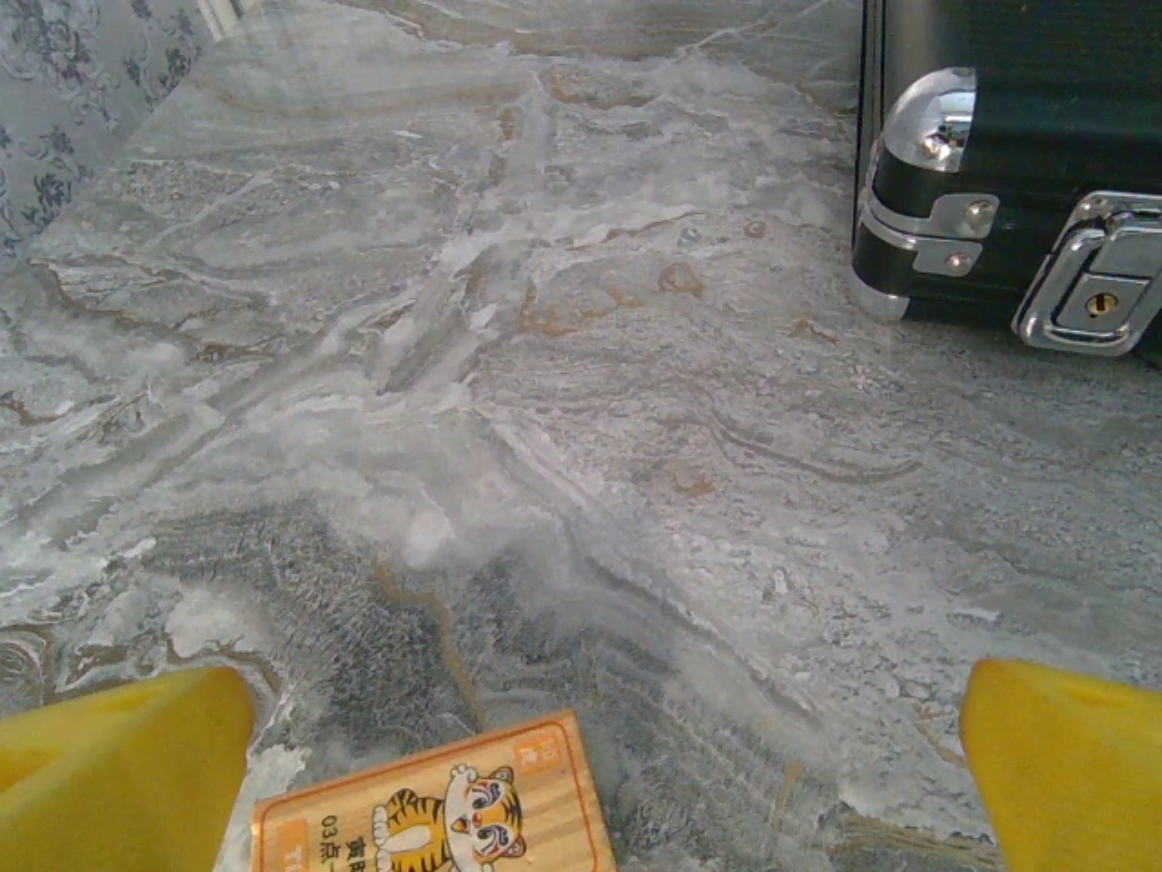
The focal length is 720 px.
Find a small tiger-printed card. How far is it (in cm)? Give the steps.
Position in the image: (502, 800)
Edge pixels: (293, 792), (594, 792)
Apparent span = 594 - 293 = 301 px
True span: about 5.4 cm
Distance from the camera = focal length * true span / apparent span = 720 * 5.4 / 301 = 12.9 cm
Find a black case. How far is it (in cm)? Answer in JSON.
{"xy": [1010, 171], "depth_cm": 14.8}
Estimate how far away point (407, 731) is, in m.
0.146
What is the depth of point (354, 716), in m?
0.148
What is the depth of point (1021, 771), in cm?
8.2
